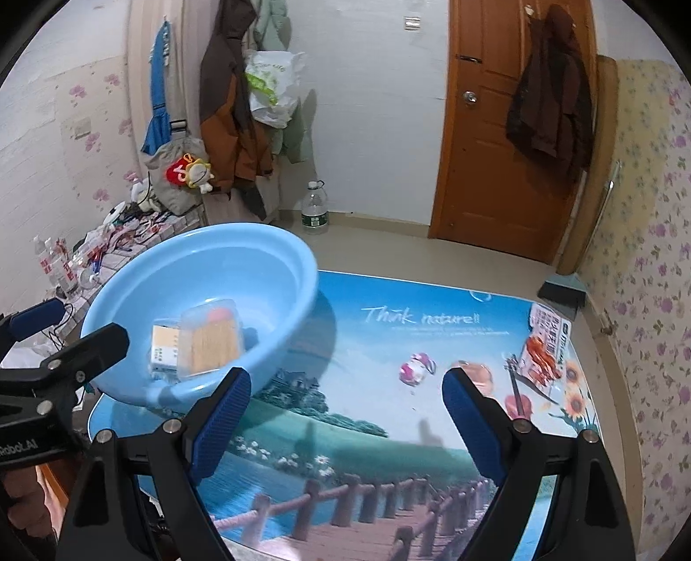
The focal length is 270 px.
(1) Please tell me the depth of the point at (533, 395) as seen from the camera. Report lengths in cm.
Solution: 21.9 centimeters
(2) Please tell me the depth of the point at (565, 304) as seen from the camera. Report lengths in cm.
Solution: 107.6 centimeters
(3) Please tell me the depth of the point at (186, 253) as seen from the camera. Report lengths in cm.
Solution: 30.5 centimeters
(4) Please tell me the depth of the point at (490, 237) as seen from the camera. Report lengths in cm.
Solution: 145.5 centimeters
(5) Please tell me the depth of the point at (302, 259) as seen from the camera. Report lengths in cm.
Solution: 24.7 centimeters
(6) Please tell me the depth of the point at (391, 223) as seen from the camera. Report lengths in cm.
Solution: 159.7 centimeters
